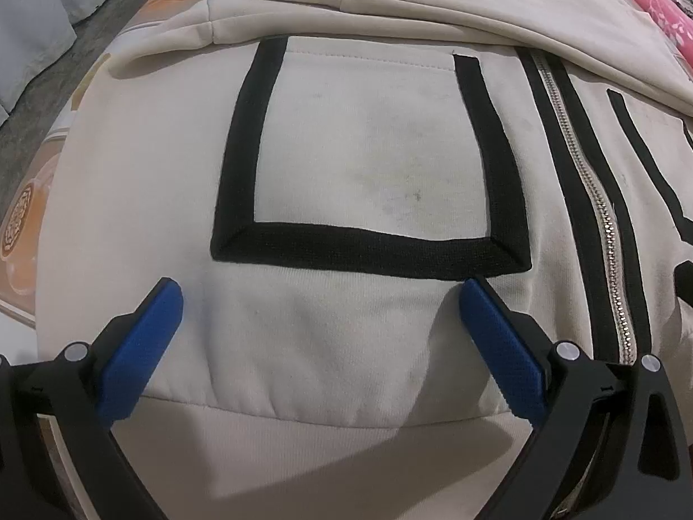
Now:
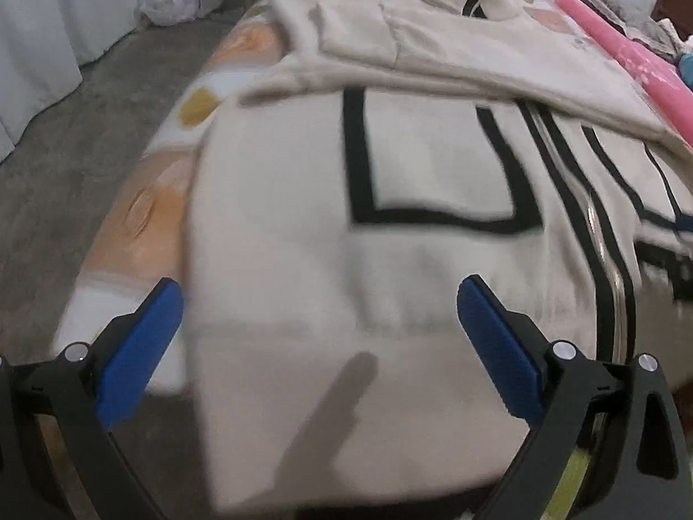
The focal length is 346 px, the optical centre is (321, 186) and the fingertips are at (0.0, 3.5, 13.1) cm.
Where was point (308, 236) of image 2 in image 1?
[162, 260]
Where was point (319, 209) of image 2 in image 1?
[182, 221]
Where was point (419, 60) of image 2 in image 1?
out of view
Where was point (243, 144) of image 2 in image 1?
[108, 127]
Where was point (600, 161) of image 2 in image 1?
[630, 143]
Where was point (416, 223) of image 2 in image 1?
[308, 251]
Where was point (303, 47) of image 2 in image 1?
out of view
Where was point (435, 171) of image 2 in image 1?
[367, 160]
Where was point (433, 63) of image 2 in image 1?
out of view
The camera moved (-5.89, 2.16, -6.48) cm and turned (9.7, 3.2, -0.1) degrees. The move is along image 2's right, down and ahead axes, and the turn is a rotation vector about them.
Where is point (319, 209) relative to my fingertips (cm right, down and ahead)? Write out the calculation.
Same point in image 1: (182, 221)
Lens distortion: small
With the camera's turn undone = (182, 221) rotated by (-9.7, -3.2, 0.1) degrees = (154, 283)
Shift in x = 154 - 319 = -165 px
Pixels from centre = 154 - 321 = -167 px
Depth = (focal length * move right - pixels from centre * move ahead) / shift = (346 * (-5.89) - (-167) * (-6.48)) / (-165) = (-2037.94 - 1082.16) / (-165) = -3120.1 / (-165) = 18.9 cm
Right of the camera = (x - centre x) * depth / focal length = (319 - 321) * 18.9 / 346 = -0.1 cm
Down from the camera = (y - centre y) * depth / focal length = (209 - 186) * 18.9 / 346 = 1.3 cm
Offset = (right, down, depth) - fingertips = (-0.1, 1.3, 18.9) - (0.0, 3.5, 13.1) = (-0.1, -2.2, 5.8) cm
If I closed now, would that point be between the fingertips? no
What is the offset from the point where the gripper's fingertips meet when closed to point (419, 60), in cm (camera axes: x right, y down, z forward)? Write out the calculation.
Same point in image 1: out of view, so can't triangulate
Estimated depth: about 26.8 cm
Right of the camera: about 8.2 cm
Down from the camera: about -10.5 cm
Offset = (right, down, depth) - fingertips = (8.2, -10.5, 26.8) - (0.0, 3.5, 13.1) = (8.2, -14.0, 13.7) cm
If I closed now, would that point be between the fingertips? no
